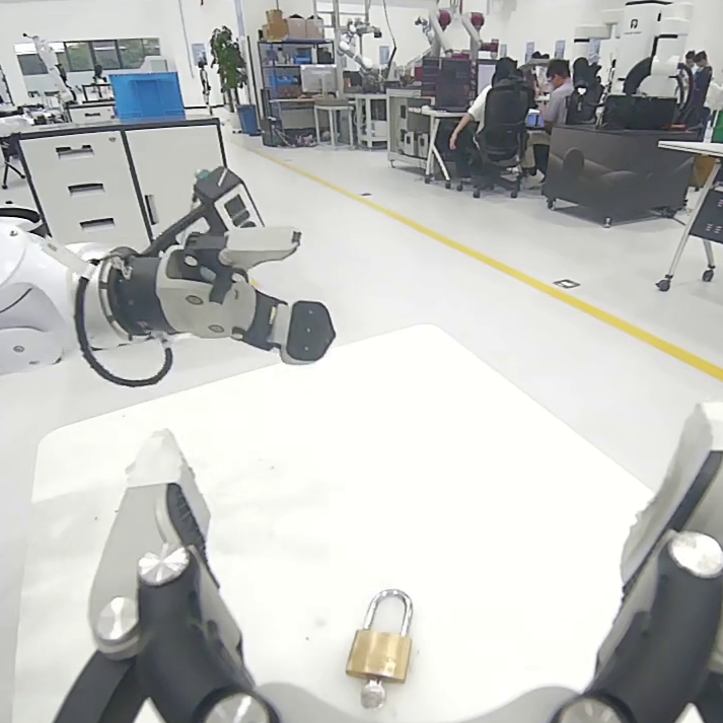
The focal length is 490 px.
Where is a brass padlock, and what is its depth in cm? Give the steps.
Position in the image: (378, 656)
Edge pixels: (353, 642), (410, 655)
Span in pixels = sqrt((410 - 353)^2 + (655 - 642)^2) = 58 px
Actual span: about 4.5 cm
Distance = focal length * actual span / span in pixels = 490 * 4.5 / 58 = 38.0 cm
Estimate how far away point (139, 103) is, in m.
2.751
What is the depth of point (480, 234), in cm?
395.2
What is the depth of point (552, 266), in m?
3.309
